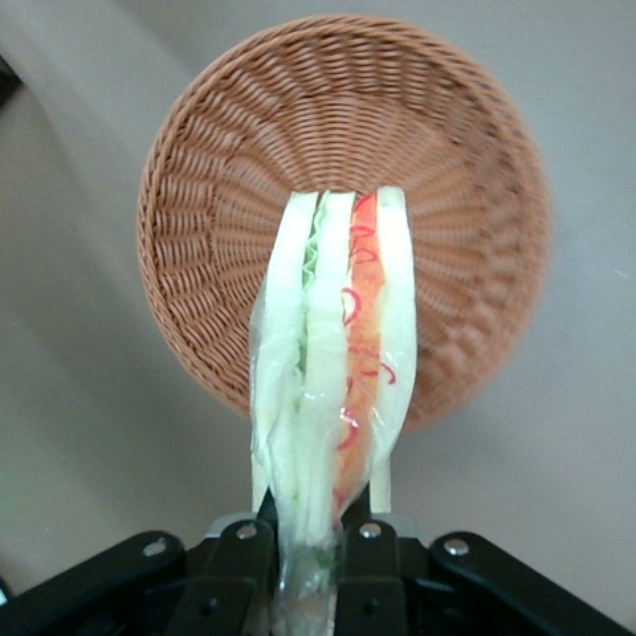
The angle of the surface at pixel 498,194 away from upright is 32°.
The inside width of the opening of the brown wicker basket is 27.1cm.
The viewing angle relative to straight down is 16°.
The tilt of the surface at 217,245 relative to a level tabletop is 2°.
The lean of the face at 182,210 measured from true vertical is 31°.
